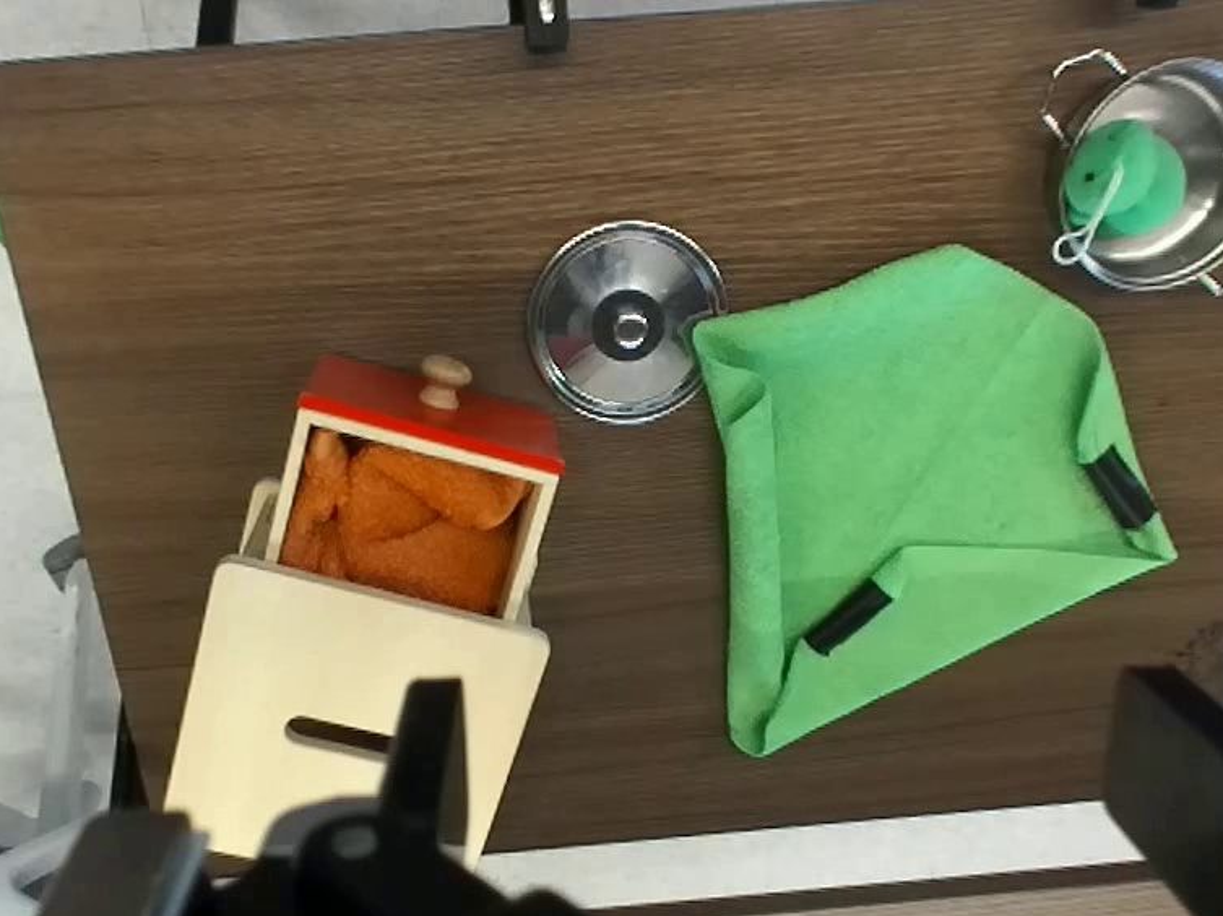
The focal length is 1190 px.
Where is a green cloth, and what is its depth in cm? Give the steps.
Pixel: (931, 473)
Edge pixels: (727, 542), (1124, 406)
Span in the image = sqrt((1124 - 727)**2 + (542 - 406)**2) = 420 px
Physical span ~ 21.0 cm
Depth = focal length * physical span / span in the image = 1190 * 21.0 / 420 = 59.5 cm
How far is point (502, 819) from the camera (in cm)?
70.2
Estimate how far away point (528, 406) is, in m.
0.595
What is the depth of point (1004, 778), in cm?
70.8
